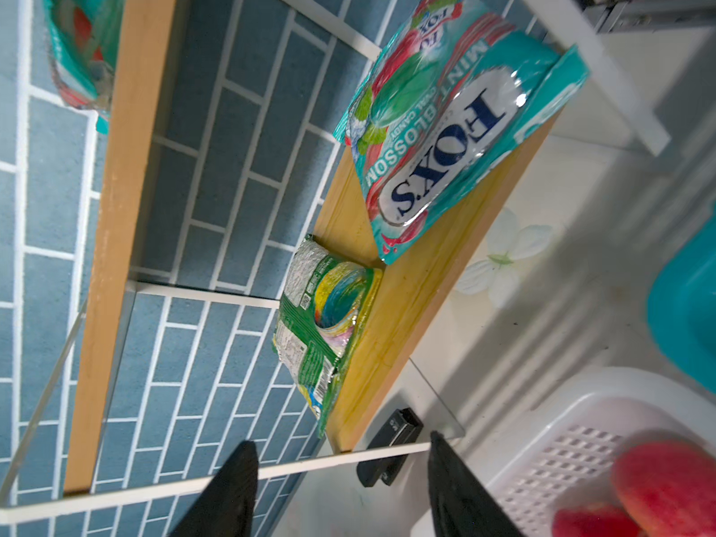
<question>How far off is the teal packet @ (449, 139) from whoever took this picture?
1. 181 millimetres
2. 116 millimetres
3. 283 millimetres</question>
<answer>1</answer>
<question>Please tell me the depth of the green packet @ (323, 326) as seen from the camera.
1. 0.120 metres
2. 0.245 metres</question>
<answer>2</answer>
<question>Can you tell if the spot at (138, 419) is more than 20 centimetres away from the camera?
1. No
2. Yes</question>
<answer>2</answer>
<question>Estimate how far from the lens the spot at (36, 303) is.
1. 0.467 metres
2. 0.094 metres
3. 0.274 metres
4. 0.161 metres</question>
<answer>3</answer>
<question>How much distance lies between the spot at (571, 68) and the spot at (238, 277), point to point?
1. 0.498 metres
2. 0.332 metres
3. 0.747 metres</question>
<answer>2</answer>
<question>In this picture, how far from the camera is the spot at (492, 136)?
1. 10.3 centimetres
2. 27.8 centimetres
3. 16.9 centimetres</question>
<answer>3</answer>
